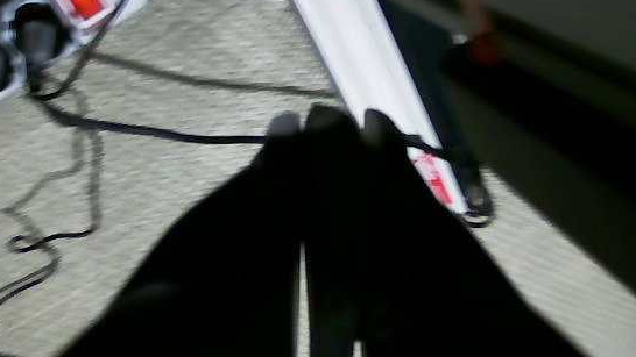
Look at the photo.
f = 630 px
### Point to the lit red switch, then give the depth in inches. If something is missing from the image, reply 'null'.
column 84, row 0, 16 inches

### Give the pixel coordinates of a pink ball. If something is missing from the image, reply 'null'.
null

